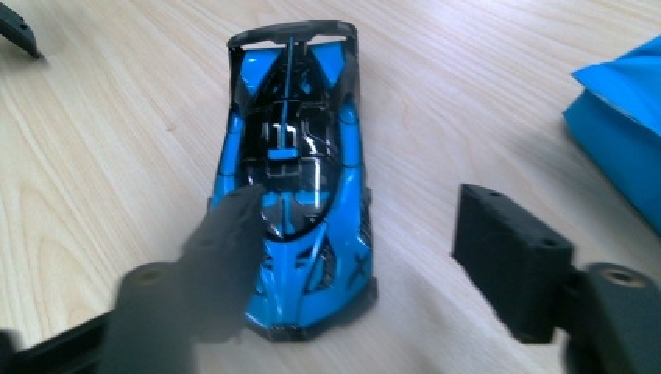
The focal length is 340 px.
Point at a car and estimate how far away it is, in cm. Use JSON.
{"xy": [292, 147], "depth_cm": 14.3}
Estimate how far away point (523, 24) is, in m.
0.212
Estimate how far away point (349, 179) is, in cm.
13.7
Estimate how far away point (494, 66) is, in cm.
19.6
